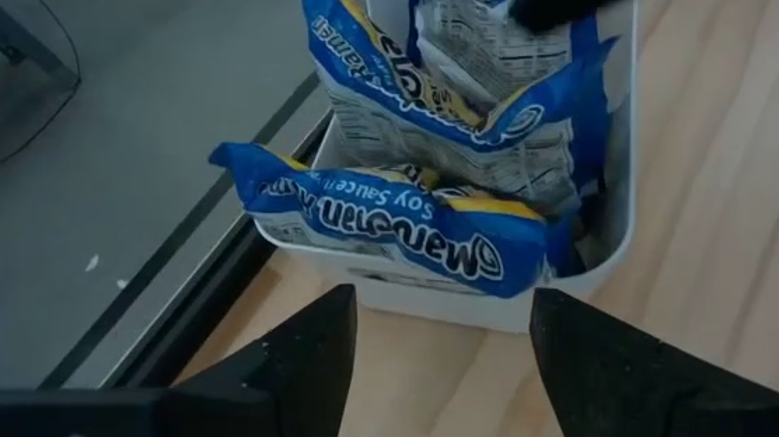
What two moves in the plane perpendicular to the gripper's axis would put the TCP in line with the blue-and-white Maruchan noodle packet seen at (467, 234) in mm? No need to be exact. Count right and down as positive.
[6, -11]
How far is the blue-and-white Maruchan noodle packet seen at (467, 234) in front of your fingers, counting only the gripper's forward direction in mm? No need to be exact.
22
